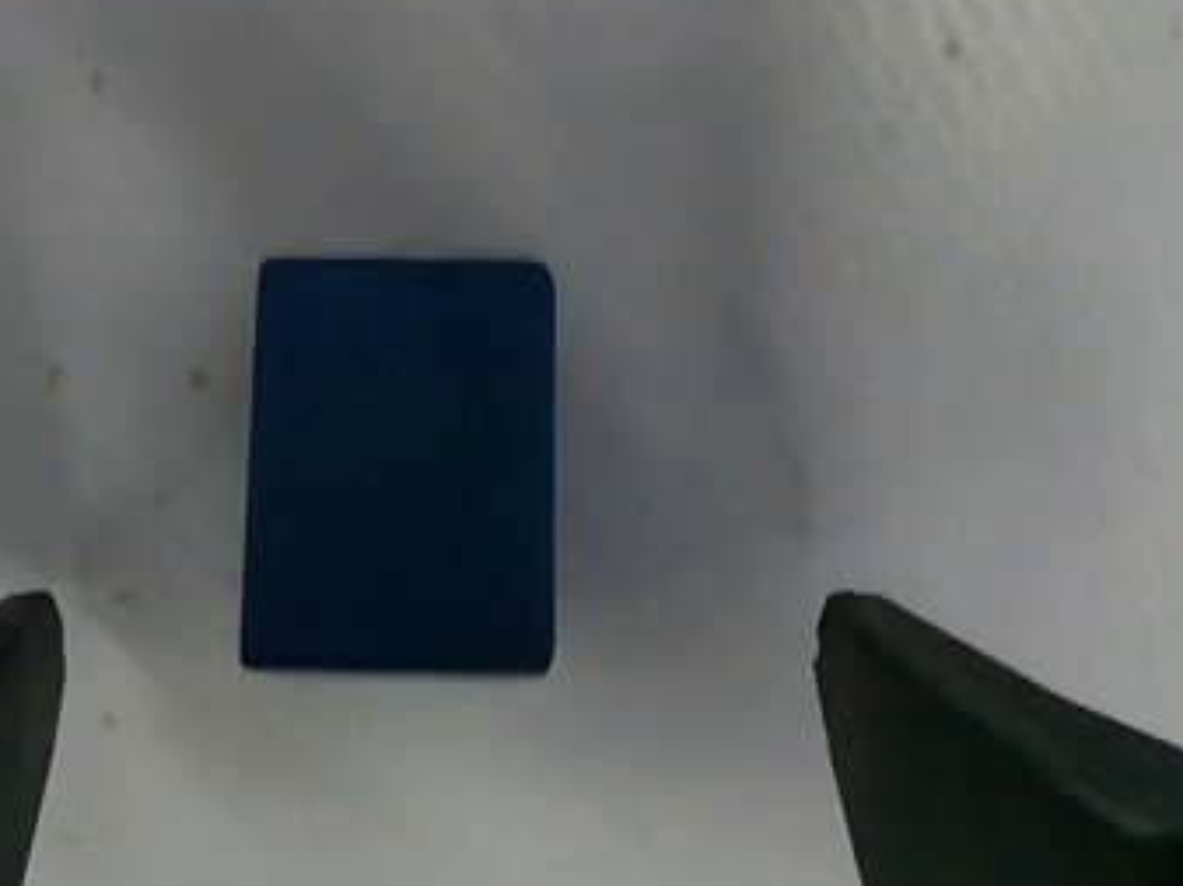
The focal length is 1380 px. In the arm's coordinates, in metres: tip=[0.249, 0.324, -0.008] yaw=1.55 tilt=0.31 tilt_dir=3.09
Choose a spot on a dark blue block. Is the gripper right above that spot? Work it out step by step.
Dark blue block: pixel (407, 446)
Where the gripper would land: (449, 583)
Error right in the image ~ -0.004 m
Error up in the image ~ 0.027 m
Image right, in the arm's axes = (cos(yaw), sin(yaw)) = (cos(1.55), sin(1.55)) = (0.021, 1.000)
Image up, in the arm's axes = (-sin(yaw), cos(yaw)) = (-1.000, 0.021)
Move = error right * image right + error up * image up = -0.004 * (0.021, 1.000) + 0.027 * (-1.000, 0.021) = (-0.027, -0.003) m
Goal = tip + move = (0.249, 0.324) + (-0.027, -0.003) = (0.222, 0.321) m
Length of the move = sqrt((-0.027)**2 + (-0.003)**2) = 0.027 m
Lined up (within 0.02 m)? 0.027 >= 0.02, so no
